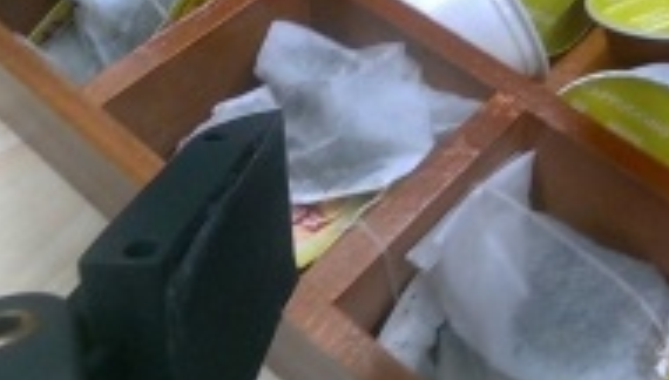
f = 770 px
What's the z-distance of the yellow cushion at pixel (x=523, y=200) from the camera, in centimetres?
I can't find the yellow cushion in this picture.
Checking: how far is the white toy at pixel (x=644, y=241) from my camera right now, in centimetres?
The camera can't see the white toy from here.
how far is the point at (x=480, y=107) from the tea bag at pixel (x=558, y=300) in real life
(in centimetres)
Roughly 4.2 cm.
